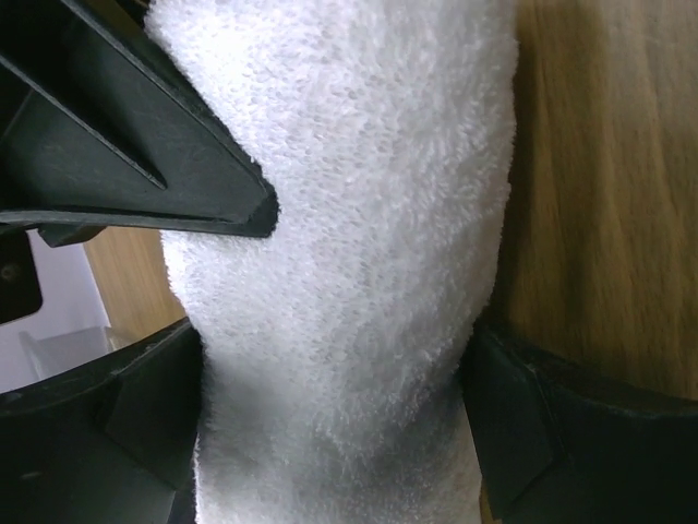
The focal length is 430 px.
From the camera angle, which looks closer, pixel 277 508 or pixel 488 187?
pixel 488 187

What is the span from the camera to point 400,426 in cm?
12.1

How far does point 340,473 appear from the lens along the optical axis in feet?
0.402

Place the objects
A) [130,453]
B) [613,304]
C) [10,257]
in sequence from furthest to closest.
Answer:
[10,257]
[613,304]
[130,453]

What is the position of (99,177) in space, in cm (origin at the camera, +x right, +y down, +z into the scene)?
(-6.7, -2.4, 11.2)

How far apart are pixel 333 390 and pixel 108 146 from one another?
0.086 metres

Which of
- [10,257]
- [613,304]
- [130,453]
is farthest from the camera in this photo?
[10,257]

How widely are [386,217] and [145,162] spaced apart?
0.210ft

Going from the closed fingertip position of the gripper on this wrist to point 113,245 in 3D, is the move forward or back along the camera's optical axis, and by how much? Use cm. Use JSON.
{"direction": "forward", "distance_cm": 27.9}

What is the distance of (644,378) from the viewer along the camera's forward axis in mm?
116

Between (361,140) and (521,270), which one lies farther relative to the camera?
(521,270)

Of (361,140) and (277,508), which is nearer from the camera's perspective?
(361,140)

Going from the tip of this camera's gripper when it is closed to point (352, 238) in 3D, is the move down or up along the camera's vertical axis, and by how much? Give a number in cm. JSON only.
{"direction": "up", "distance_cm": 2.3}

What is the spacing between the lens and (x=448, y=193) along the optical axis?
0.330 ft

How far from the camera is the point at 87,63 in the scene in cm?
10.8

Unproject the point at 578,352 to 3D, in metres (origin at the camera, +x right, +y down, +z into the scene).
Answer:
(0.068, 0.025, 0.127)

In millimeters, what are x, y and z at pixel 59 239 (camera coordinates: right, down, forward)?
(-112, -11, 162)

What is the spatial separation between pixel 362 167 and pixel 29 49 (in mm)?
87

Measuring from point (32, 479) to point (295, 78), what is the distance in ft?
0.284

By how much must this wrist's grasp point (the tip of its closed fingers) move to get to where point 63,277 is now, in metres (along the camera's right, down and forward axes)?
(-0.355, -0.004, 0.379)

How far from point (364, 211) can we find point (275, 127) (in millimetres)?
28

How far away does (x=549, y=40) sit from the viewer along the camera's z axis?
108 mm

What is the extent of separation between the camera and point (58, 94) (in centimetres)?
10.6

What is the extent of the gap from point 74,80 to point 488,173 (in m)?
0.107

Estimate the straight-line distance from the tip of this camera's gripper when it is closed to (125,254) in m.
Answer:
0.339

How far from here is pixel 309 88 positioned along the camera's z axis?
92mm

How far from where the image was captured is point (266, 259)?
10.8 centimetres
